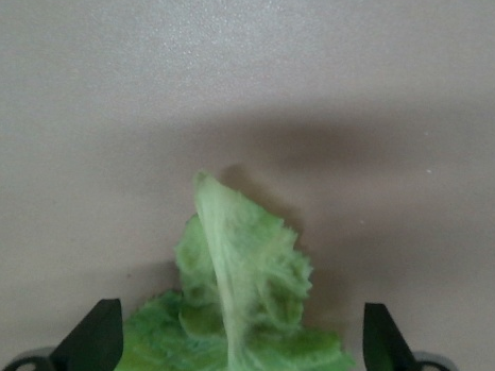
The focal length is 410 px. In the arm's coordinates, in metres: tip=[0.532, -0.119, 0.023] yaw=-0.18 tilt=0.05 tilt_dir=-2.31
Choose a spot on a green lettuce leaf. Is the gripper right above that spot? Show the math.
Green lettuce leaf: pixel (234, 332)
Where the gripper would land: (248, 300)
Offset right in the picture ≈ -0.006 m
Offset up in the picture ≈ -0.015 m
Picture right, in the arm's axes = (cos(yaw), sin(yaw)) = (cos(-0.18), sin(-0.18)) = (0.984, -0.179)
Picture up, in the arm's axes = (-sin(yaw), cos(yaw)) = (0.179, 0.984)
Move = offset right × picture right + offset up × picture up = -0.006 × (0.984, -0.179) + (-0.015) × (0.179, 0.984) = (-0.009, -0.014) m
New position = tip + move = (0.532, -0.119) + (-0.009, -0.014) = (0.523, -0.133) m
Distance to move = √((-0.009)² + (-0.014)²) = 0.017 m
Lined up (within 0.02 m)? 0.017 < 0.02, so yes
